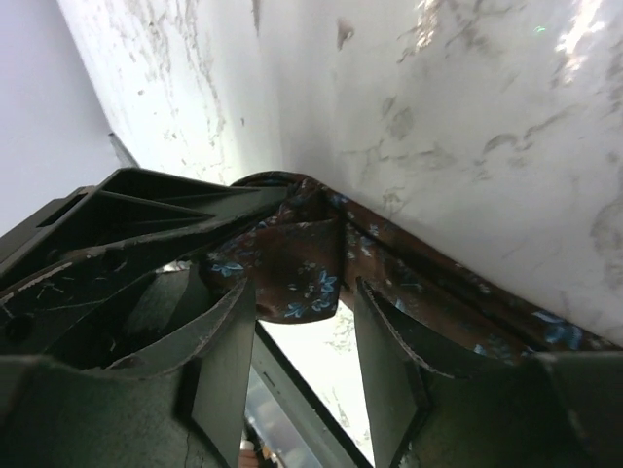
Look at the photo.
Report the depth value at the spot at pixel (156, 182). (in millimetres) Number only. 176
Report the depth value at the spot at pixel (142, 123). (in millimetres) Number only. 436
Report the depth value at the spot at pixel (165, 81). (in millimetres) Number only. 297
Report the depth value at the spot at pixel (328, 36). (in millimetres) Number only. 127
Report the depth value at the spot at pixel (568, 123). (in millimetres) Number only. 79
